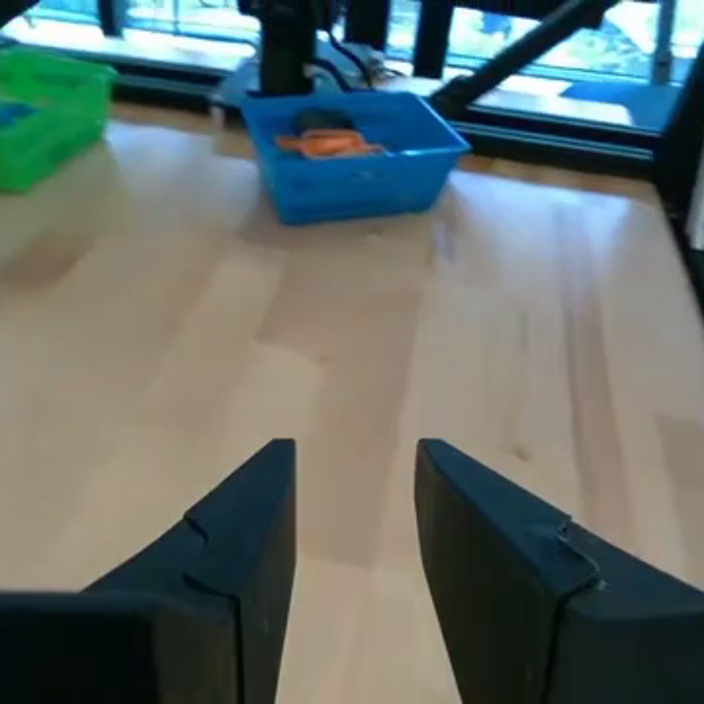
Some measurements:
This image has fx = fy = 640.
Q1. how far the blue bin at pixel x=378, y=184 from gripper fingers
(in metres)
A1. 0.394 metres.

